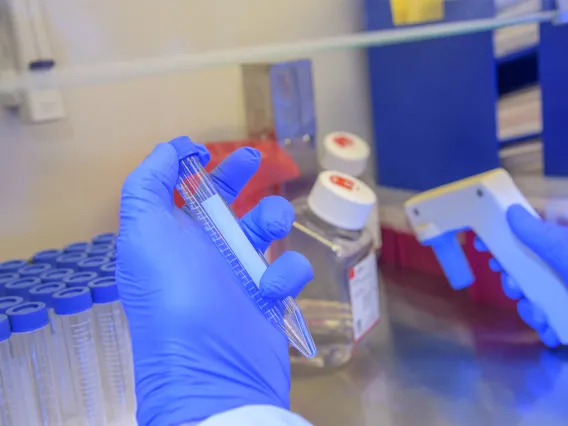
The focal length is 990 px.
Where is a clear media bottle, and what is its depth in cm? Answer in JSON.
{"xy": [336, 267], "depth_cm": 71.9}
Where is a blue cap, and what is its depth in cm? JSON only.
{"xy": [28, 317], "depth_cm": 53.8}
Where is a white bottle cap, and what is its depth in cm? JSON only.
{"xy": [341, 200], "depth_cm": 66.9}
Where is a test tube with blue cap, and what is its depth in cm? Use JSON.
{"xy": [235, 246], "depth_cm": 51.5}
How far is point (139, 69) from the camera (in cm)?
54.2
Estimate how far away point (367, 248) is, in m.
0.725
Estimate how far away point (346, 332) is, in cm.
71.7
